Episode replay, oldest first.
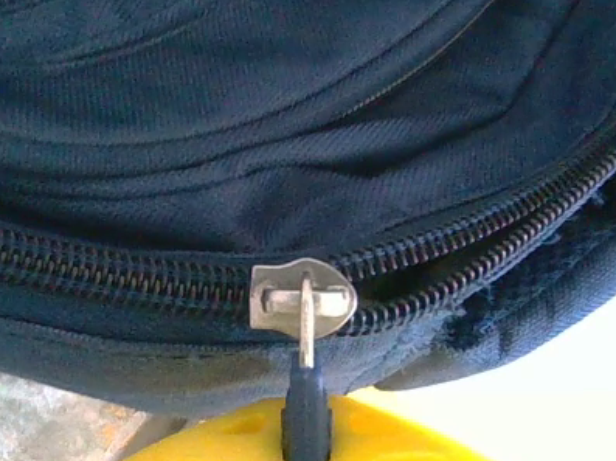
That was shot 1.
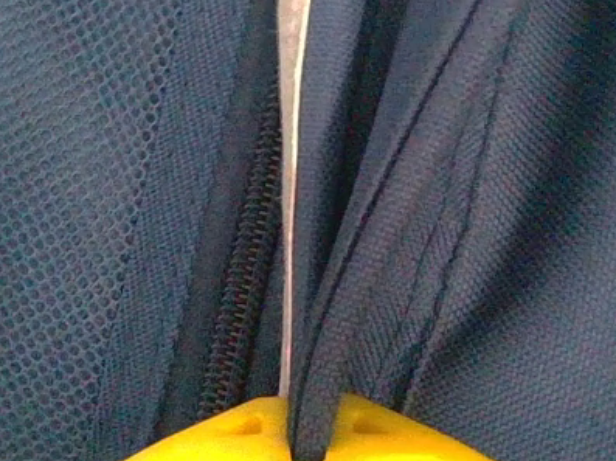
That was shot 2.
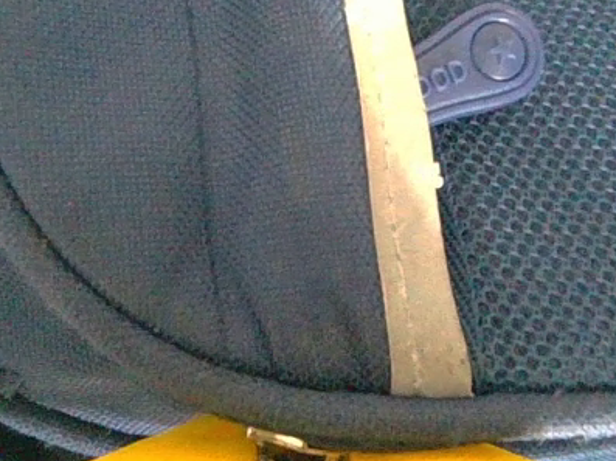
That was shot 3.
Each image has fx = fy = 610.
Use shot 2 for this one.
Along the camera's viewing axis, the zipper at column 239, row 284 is 10 cm out.
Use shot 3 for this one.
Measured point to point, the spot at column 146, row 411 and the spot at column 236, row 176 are 4 cm apart.
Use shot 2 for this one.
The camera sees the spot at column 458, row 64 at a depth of 8 cm.
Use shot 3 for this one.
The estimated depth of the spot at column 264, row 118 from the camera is 9 cm.
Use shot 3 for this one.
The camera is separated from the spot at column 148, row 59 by 10 cm.
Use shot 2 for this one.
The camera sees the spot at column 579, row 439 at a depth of 10 cm.
